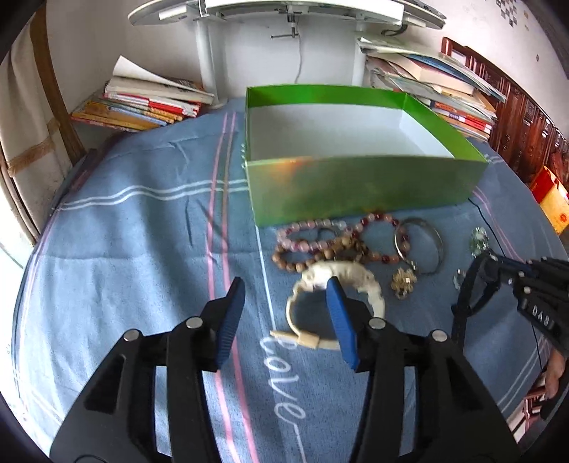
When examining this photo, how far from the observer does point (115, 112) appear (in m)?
0.30

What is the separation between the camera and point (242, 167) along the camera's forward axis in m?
0.26

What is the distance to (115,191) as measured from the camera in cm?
24.8

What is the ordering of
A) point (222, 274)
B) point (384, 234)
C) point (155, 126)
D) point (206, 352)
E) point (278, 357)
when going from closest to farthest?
point (206, 352) < point (278, 357) < point (222, 274) < point (384, 234) < point (155, 126)

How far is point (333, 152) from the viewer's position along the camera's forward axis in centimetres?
27.4

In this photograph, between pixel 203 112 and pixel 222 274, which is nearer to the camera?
pixel 222 274

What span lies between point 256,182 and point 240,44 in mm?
456

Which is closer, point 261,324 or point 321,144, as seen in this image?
point 261,324

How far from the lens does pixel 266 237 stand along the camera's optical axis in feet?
0.65

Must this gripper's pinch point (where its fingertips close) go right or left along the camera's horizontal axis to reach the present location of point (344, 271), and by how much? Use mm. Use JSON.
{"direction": "right", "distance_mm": 37}

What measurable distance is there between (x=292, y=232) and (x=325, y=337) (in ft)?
0.32

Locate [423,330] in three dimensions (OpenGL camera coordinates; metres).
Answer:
(0.114, -0.085, -0.137)

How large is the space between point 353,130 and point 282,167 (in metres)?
0.23

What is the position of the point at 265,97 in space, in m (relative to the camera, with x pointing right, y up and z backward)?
(-0.028, 0.191, -0.283)

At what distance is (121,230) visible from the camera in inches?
8.05

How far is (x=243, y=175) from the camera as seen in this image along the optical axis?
0.26m

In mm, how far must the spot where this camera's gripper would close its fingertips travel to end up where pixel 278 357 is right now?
57

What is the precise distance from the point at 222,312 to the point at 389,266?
0.489 feet

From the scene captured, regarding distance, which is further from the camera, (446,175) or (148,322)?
(446,175)

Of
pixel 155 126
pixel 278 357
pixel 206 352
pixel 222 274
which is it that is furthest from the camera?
pixel 155 126

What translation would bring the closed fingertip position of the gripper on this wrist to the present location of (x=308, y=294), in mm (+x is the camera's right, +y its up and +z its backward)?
(19, -18, -33)

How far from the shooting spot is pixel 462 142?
20.2 centimetres

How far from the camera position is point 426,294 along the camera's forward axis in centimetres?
15.6

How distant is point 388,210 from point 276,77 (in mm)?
456

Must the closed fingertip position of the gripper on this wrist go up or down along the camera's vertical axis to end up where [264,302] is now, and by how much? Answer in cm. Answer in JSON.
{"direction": "down", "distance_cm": 2.4}

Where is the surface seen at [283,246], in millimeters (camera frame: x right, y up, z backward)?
(-1, -17, -183)

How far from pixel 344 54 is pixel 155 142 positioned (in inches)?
19.31
